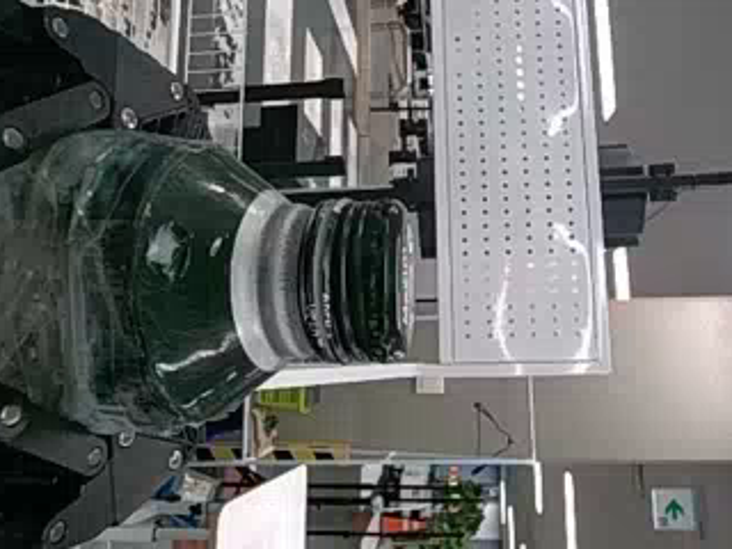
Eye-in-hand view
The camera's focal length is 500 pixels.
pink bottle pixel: pink bottle not visible
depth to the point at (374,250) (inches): 4
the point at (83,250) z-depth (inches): 4
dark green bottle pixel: (188,268)
